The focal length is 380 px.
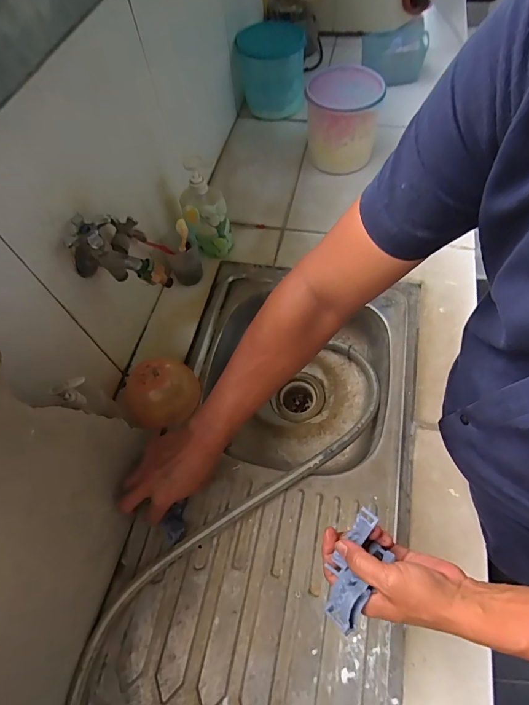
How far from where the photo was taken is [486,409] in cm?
33.4

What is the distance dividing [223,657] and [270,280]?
624 millimetres

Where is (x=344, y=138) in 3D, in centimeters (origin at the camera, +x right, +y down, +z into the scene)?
(17.4, -46.0, 84.0)

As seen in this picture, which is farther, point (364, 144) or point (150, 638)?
point (364, 144)

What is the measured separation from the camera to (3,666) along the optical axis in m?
0.387

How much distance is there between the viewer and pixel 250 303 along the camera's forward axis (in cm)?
78.1

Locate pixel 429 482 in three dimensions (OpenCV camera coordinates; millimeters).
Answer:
(247, 195, 555)

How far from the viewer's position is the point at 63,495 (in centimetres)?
45.4

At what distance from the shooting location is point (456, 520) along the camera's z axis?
20.84 inches

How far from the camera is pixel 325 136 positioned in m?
0.864

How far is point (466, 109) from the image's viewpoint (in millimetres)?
251

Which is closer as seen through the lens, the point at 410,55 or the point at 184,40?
the point at 184,40

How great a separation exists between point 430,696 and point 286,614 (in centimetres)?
19.2

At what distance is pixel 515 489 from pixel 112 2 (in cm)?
77.2

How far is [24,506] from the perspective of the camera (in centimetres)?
40.4

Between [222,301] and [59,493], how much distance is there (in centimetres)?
44.5

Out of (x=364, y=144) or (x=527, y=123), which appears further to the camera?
(x=364, y=144)

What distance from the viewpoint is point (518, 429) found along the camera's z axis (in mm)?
297

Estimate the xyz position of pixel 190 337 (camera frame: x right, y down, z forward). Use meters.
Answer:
(-0.140, -0.027, 0.746)

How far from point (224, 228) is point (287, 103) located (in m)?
0.513

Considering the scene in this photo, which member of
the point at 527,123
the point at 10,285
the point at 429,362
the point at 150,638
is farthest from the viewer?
the point at 429,362

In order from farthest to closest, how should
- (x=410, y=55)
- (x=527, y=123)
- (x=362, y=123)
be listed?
(x=410, y=55), (x=362, y=123), (x=527, y=123)

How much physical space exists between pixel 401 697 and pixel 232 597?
23.5cm
